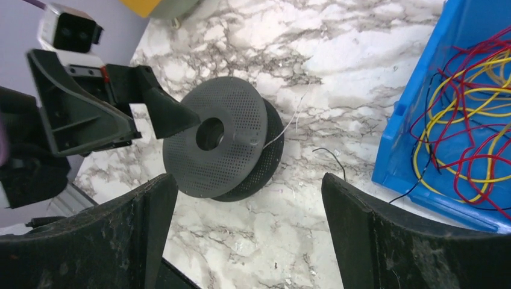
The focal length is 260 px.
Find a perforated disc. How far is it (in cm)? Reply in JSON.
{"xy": [211, 153], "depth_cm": 39.5}
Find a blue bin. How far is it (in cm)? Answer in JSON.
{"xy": [472, 19], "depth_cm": 28.8}
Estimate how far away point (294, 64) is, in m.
0.452
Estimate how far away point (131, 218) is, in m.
0.097
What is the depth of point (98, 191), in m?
0.612
